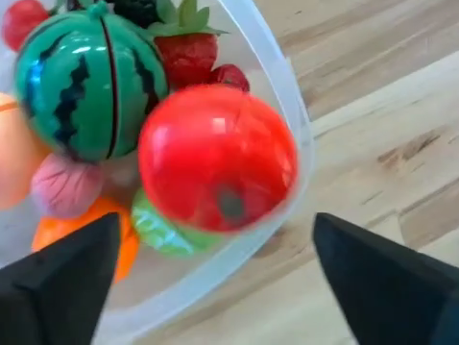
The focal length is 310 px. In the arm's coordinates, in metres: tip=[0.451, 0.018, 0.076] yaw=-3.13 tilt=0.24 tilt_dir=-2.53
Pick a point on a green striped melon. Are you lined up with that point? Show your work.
Green striped melon: at (88, 81)
Where the gripper would land: (225, 229)
Error right in the image ~ -0.044 m
Error up in the image ~ 0.052 m
Image right, in the arm's axes = (cos(yaw), sin(yaw)) = (cos(-3.13), sin(-3.13)) = (-1.000, -0.012)
Image up, in the arm's axes = (-sin(yaw), cos(yaw)) = (0.012, -1.000)
Move = error right * image right + error up * image up = -0.044 * (-1.000, -0.012) + 0.052 * (0.012, -1.000) = (0.045, -0.051) m
Goal = tip + move = (0.451, 0.018) + (0.045, -0.051) = (0.496, -0.033) m
Distance to move = sqrt(0.045**2 + (-0.051)**2) = 0.068 m
Lined up (within 0.02 m)? 0.068 >= 0.02, so no
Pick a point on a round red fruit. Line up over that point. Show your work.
Round red fruit: at (218, 158)
Where the gripper would land: (225, 229)
Error right in the image ~ -0.006 m
Error up in the image ~ 0.027 m
Image right, in the arm's axes = (cos(yaw), sin(yaw)) = (cos(-3.13), sin(-3.13)) = (-1.000, -0.012)
Image up, in the arm's axes = (-sin(yaw), cos(yaw)) = (0.012, -1.000)
Move = error right * image right + error up * image up = -0.006 * (-1.000, -0.012) + 0.027 * (0.012, -1.000) = (0.006, -0.027) m
Goal = tip + move = (0.451, 0.018) + (0.006, -0.027) = (0.457, -0.009) m
Distance to move = sqrt(0.006**2 + (-0.027)**2) = 0.028 m
Lined up before the move (within 0.02 m)? 0.028 >= 0.02, so no
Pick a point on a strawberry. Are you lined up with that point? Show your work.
Strawberry: at (189, 52)
Where the gripper would land: (225, 229)
Error right in the image ~ -0.005 m
Error up in the image ~ 0.065 m
Image right, in the arm's axes = (cos(yaw), sin(yaw)) = (cos(-3.13), sin(-3.13)) = (-1.000, -0.012)
Image up, in the arm's axes = (-sin(yaw), cos(yaw)) = (0.012, -1.000)
Move = error right * image right + error up * image up = -0.005 * (-1.000, -0.012) + 0.065 * (0.012, -1.000) = (0.006, -0.065) m
Goal = tip + move = (0.451, 0.018) + (0.006, -0.065) = (0.457, -0.047) m
Distance to move = sqrt(0.006**2 + (-0.065)**2) = 0.065 m
Lined up (within 0.02 m)? 0.065 >= 0.02, so no
